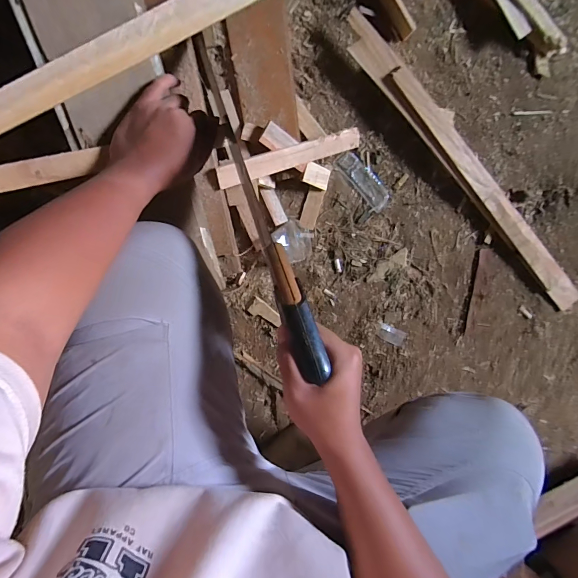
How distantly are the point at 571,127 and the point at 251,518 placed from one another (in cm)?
85.7

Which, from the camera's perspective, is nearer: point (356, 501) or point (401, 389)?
point (356, 501)

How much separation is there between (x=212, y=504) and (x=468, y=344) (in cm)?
65.6

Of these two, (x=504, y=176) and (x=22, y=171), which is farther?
(x=504, y=176)

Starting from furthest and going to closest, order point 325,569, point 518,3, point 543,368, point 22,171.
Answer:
point 543,368
point 518,3
point 22,171
point 325,569

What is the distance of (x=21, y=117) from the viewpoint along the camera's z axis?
38.6 centimetres

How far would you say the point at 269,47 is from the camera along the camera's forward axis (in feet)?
1.70

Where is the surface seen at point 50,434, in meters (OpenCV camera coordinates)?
(-0.227, 0.138, 0.321)

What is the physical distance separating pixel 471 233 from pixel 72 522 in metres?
0.75

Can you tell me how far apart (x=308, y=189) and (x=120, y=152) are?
0.34 meters

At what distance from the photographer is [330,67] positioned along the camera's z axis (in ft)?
2.02

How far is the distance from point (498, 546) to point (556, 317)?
0.57 m

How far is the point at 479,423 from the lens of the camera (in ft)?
1.48

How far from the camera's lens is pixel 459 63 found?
2.067ft

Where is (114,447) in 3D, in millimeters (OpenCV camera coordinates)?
(-165, 150, 319)

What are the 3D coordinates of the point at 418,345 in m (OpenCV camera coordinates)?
(0.285, 0.124, 0.740)

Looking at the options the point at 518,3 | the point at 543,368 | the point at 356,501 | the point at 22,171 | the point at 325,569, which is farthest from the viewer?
the point at 543,368

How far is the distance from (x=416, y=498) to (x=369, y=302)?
378mm

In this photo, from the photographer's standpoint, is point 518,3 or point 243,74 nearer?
point 243,74

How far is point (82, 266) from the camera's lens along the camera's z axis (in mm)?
292

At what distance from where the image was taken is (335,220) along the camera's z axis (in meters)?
0.67

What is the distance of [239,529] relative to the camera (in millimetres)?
267

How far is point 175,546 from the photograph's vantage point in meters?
0.24
